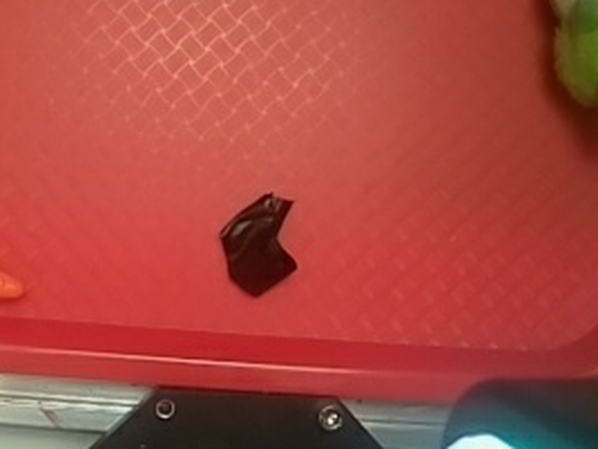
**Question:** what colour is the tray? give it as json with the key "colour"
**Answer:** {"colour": "red"}

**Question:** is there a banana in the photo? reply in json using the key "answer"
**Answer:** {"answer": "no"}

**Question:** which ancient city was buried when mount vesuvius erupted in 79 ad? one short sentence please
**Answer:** pompeii was buried by the eruption.

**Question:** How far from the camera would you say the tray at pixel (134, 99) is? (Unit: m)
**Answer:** around 0.276 metres

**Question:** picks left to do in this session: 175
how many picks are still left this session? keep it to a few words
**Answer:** 175 picks

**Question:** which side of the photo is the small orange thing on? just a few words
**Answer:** the left side

